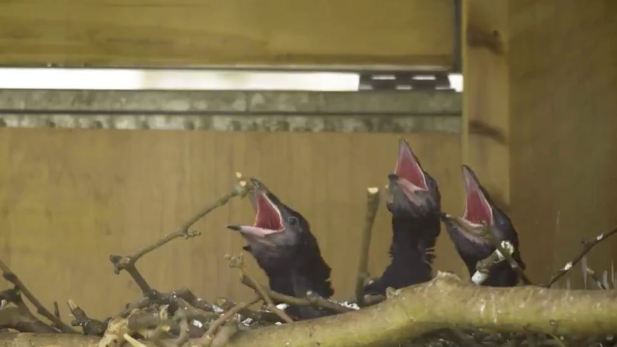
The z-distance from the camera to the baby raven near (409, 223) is 134.7 cm.
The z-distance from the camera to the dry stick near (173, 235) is 124.4 cm.
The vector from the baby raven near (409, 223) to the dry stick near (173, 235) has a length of 28.9 cm.
